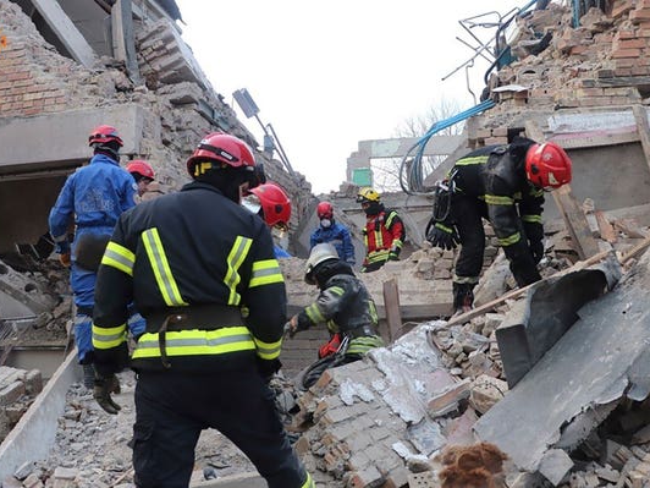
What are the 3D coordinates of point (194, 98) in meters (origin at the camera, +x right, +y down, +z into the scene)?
(-1.50, -1.68, 8.14)

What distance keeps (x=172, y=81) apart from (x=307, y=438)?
599 centimetres

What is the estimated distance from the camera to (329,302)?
4711 millimetres

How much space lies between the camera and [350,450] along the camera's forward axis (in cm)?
384

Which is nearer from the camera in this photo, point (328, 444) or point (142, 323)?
point (328, 444)

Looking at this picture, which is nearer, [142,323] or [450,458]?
[450,458]

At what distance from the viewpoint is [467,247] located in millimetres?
5779

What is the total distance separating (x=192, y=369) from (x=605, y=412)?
1850 mm

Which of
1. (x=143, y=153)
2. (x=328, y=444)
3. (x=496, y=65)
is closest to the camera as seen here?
(x=328, y=444)

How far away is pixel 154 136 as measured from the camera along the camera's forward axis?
6771mm

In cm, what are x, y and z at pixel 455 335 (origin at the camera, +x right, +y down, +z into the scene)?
(87, 61, 469)

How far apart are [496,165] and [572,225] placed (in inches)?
41.5

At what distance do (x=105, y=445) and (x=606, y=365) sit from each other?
3039mm

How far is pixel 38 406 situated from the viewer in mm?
4536

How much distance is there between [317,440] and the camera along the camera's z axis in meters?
4.10

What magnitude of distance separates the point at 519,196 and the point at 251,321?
312cm

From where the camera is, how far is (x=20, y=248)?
8911 mm

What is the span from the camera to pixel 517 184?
5146mm

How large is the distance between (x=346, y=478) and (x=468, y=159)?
2.92 metres

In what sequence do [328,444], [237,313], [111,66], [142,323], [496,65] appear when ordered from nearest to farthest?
[237,313]
[328,444]
[142,323]
[111,66]
[496,65]

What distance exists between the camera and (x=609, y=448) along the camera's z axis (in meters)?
3.20

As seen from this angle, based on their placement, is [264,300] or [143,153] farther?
[143,153]

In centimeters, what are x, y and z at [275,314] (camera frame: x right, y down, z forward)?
(-19, 28, 277)
